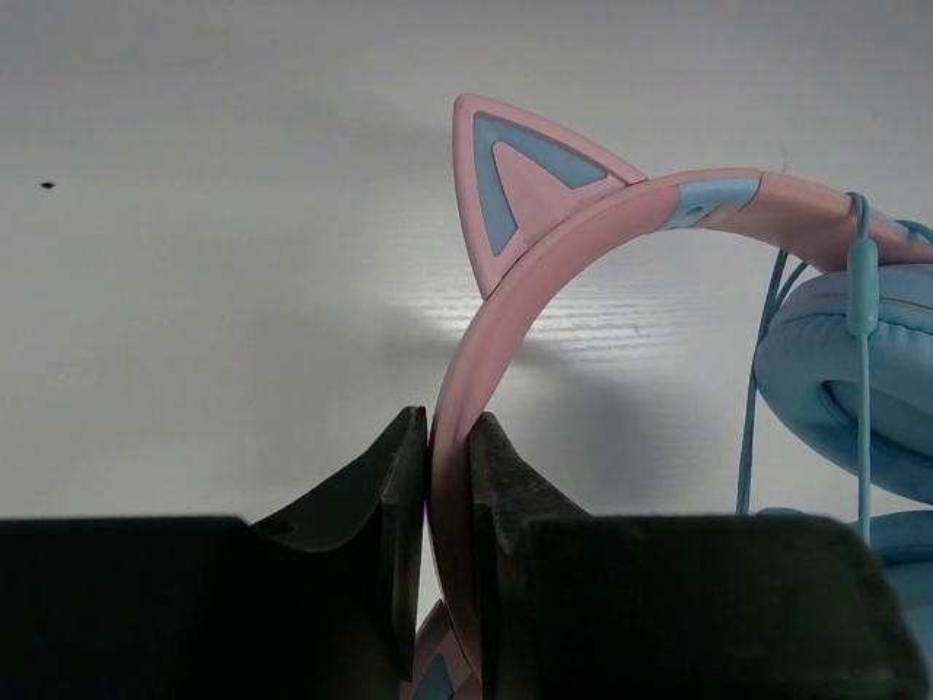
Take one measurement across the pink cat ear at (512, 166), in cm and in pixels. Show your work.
Physical span ≈ 4.0 cm
Edges: (461, 98), (556, 225)
Apparent span = sqrt((556 - 461)^2 + (225 - 98)^2) = 159 px
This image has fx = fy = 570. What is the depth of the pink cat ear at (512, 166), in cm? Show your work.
Depth = focal length * physical span / apparent span = 570 * 4.0 / 159 = 14.3 cm
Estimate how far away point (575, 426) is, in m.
0.27
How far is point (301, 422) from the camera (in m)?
0.24
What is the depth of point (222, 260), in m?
0.25
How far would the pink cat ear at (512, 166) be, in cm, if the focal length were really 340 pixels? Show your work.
Depth = focal length * physical span / apparent span = 340 * 4.0 / 159 = 8.6 cm
